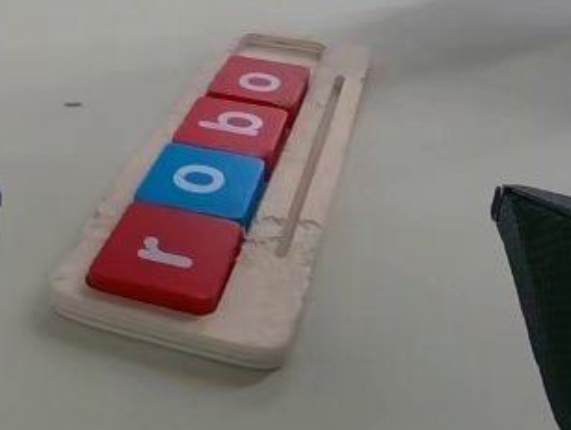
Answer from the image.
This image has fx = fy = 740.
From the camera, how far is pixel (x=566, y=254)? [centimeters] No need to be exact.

9cm

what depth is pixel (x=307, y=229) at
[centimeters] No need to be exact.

21cm

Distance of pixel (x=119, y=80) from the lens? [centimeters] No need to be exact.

28cm

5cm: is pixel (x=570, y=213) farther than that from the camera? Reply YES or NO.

YES

